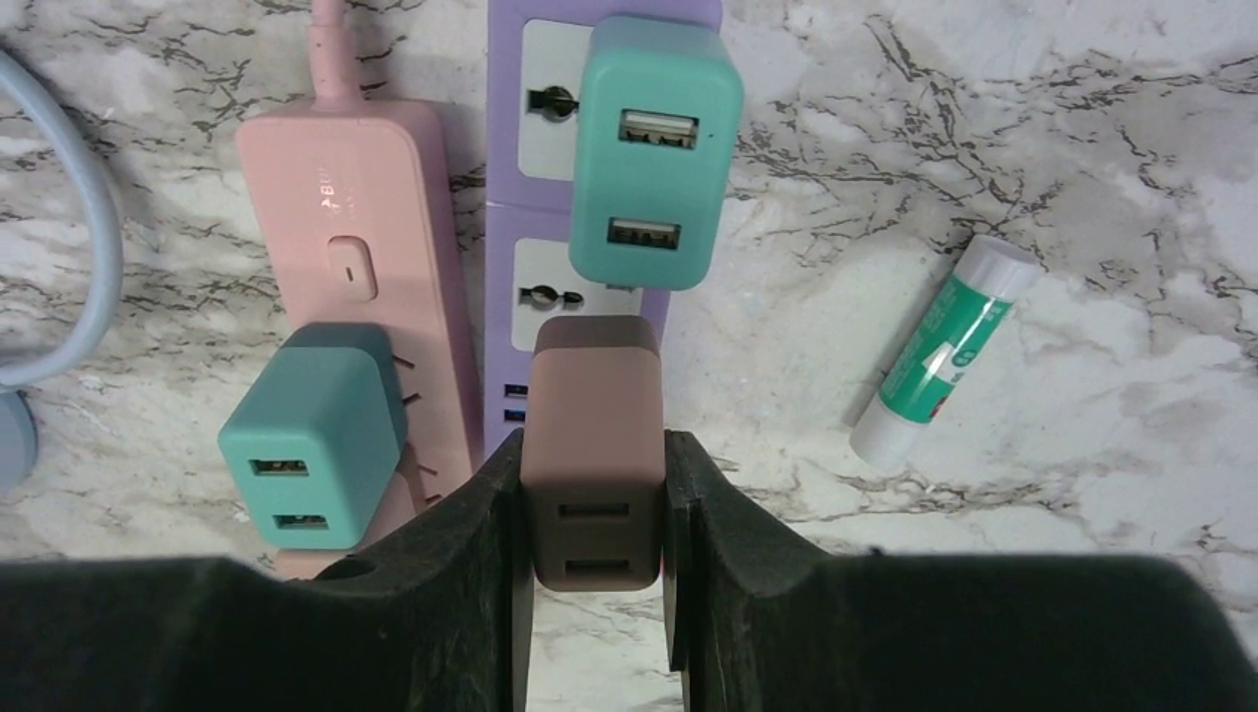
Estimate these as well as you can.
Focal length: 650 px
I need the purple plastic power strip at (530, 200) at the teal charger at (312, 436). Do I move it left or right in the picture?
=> left
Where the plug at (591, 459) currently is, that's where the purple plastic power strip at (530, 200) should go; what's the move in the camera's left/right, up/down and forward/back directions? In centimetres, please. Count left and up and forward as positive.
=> [-1.7, -5.6, -4.0]
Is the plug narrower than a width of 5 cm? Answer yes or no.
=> Yes.
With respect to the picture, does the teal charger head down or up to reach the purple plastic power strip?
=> up
